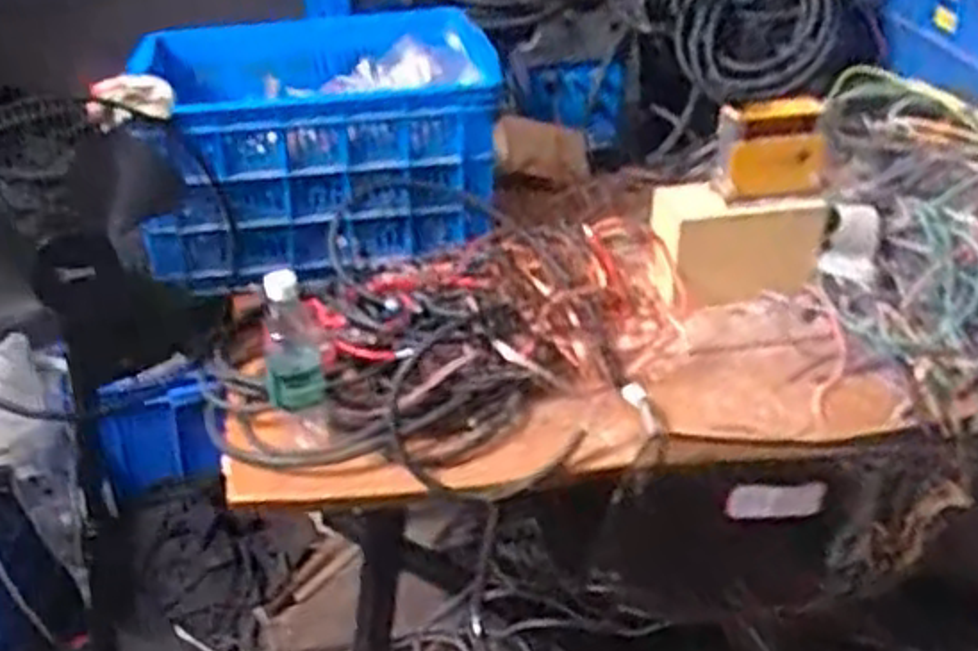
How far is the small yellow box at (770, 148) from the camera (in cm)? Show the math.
Endpoints: (718, 148), (826, 148)
Real size ≈ 14.6 cm
Size in the image = 826 − 718 = 108 px
Focal length ≈ 1060 px
Distance from the camera = focal length × real size ÷ size in the image = 1060 × 14.6 ÷ 108 = 143.3 cm
